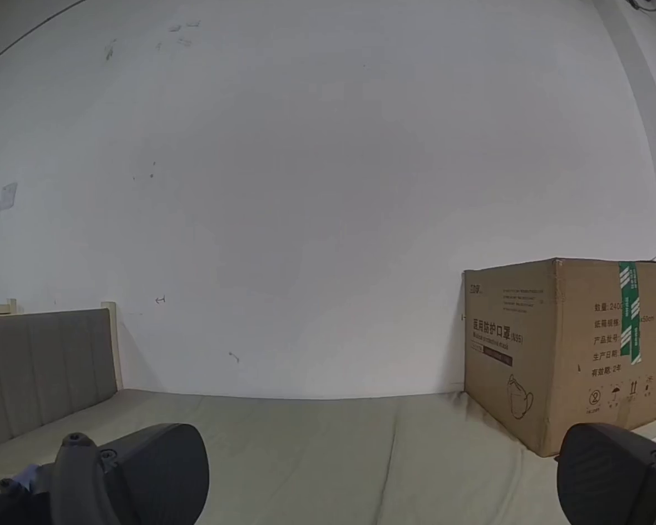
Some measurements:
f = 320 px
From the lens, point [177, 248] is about 125 centimeters away.
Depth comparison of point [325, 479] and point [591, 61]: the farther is point [591, 61].
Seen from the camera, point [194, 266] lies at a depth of 124 centimeters.
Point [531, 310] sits 68 centimeters from the camera.
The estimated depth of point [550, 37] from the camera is 126 centimeters.
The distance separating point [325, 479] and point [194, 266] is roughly 96 centimeters.
